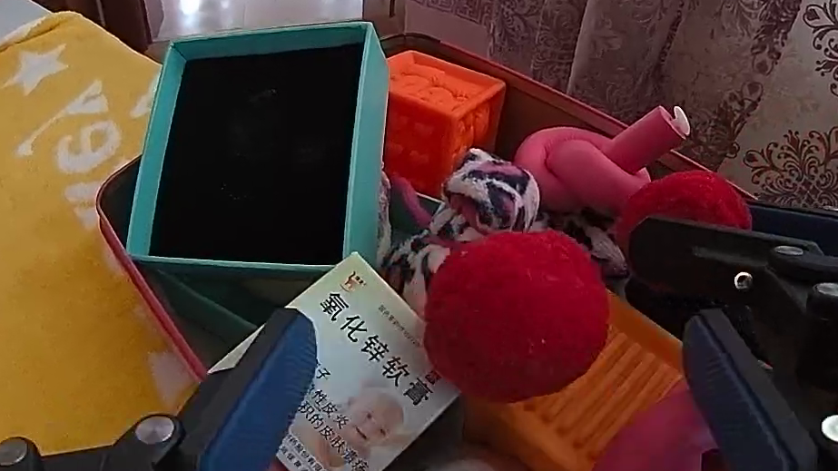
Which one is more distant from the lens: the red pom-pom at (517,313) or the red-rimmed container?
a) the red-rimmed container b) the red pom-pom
a)
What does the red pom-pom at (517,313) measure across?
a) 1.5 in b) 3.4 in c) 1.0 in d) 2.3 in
a)
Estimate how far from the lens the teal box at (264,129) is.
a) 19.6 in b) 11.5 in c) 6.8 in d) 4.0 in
c)
